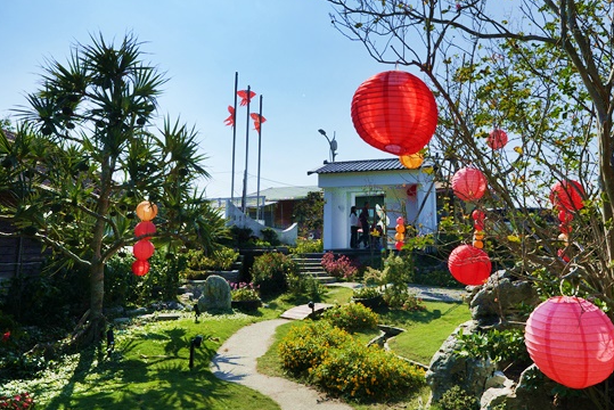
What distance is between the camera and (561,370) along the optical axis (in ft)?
12.2

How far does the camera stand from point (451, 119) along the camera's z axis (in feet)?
15.8

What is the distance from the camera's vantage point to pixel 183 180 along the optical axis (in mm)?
12388

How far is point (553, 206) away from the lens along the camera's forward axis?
16.8 ft

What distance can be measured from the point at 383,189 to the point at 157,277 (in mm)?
11139

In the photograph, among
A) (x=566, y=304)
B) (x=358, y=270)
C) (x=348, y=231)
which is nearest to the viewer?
(x=566, y=304)

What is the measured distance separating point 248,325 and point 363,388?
6.15 m

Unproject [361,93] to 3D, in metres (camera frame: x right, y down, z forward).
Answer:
(0.43, -0.87, 3.78)

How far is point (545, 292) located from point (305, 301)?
456 inches

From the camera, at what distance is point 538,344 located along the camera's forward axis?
3778 millimetres

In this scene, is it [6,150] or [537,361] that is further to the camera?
[6,150]

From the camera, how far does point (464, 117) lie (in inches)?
201

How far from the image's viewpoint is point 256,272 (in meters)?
18.6

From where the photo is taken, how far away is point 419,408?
7773mm

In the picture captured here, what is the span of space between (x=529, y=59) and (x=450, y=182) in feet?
5.49

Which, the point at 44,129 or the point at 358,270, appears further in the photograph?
the point at 358,270

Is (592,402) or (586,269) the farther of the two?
(592,402)

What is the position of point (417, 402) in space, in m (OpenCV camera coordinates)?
(1.81, 3.14, 8.32)

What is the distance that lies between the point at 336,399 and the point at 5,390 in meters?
5.42

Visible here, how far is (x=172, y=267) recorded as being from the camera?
60.2 ft

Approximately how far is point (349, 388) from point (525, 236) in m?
5.30

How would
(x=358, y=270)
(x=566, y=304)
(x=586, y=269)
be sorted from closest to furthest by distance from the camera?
(x=566, y=304)
(x=586, y=269)
(x=358, y=270)

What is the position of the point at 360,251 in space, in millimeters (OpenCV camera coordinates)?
(2572, 2063, 23467)
